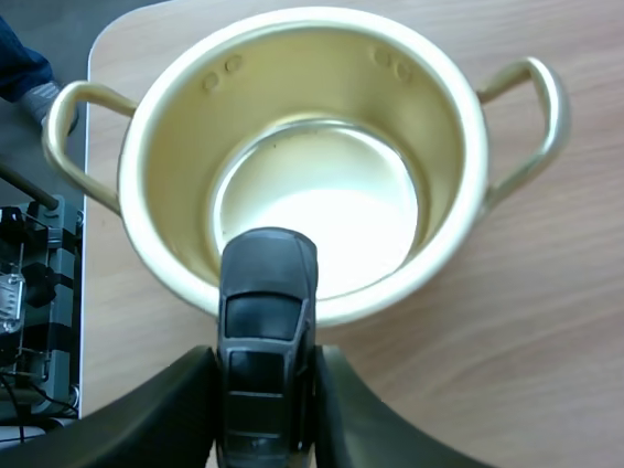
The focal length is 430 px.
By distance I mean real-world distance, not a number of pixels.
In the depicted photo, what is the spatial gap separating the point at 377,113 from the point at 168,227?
13.0 centimetres

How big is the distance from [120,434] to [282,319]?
45 millimetres

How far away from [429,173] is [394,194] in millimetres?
23

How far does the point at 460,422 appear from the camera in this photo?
201 millimetres

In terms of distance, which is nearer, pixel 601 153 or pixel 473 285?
pixel 473 285

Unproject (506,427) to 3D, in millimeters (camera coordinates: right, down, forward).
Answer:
(92, 92, 198)

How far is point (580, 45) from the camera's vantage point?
0.921ft

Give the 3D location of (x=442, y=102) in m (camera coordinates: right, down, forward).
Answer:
(0.059, -0.059, 0.193)

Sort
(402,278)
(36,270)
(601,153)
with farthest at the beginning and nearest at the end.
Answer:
(36,270), (601,153), (402,278)

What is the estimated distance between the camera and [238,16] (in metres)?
0.326

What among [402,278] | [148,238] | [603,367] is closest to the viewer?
[402,278]

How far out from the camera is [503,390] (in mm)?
205

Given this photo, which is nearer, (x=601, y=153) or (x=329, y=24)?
(x=329, y=24)

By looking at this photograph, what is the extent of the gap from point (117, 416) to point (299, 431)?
0.156ft

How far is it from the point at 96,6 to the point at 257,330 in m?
1.688

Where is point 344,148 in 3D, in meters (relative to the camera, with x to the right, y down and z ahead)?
(0.019, -0.051, 0.255)

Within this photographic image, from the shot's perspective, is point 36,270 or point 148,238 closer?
point 148,238

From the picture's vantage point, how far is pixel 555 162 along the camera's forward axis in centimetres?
25.0

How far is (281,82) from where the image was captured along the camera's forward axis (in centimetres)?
24.3

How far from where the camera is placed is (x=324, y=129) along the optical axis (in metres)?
0.260

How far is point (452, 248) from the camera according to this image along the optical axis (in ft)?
0.531

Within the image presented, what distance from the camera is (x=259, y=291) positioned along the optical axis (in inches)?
4.13

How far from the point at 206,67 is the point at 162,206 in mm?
75
